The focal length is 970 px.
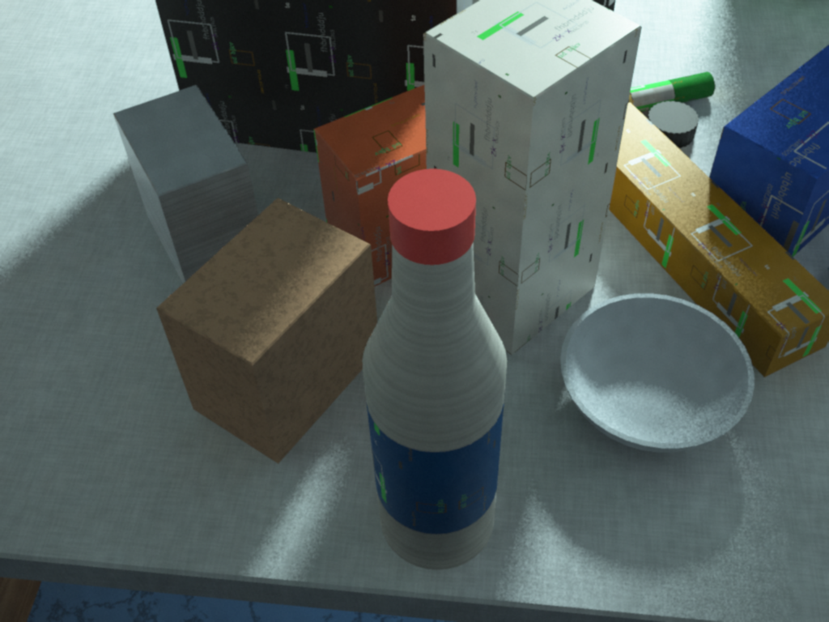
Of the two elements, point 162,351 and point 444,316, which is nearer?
point 444,316

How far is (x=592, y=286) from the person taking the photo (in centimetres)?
60.1

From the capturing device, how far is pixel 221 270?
497 millimetres

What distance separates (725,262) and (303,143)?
30.0cm

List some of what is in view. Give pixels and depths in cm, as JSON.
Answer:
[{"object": "cap", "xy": [675, 121], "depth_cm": 68.0}]

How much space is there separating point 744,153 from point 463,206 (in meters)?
0.317

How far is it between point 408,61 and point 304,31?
68mm

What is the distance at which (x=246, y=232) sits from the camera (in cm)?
51.3

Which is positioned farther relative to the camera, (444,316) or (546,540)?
(546,540)

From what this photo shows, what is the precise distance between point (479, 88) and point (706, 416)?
22.4 centimetres

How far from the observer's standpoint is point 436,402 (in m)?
0.378

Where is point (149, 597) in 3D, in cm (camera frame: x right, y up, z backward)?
(-34.1, -36.8, -124.5)

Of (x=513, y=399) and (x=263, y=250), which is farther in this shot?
(x=513, y=399)

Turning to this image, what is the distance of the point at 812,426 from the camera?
537 millimetres

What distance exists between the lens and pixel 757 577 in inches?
19.01

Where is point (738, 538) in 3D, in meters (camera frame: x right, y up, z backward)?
(0.166, -0.117, -0.496)

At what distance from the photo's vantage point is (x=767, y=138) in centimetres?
57.3

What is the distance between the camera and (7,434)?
1.797 ft
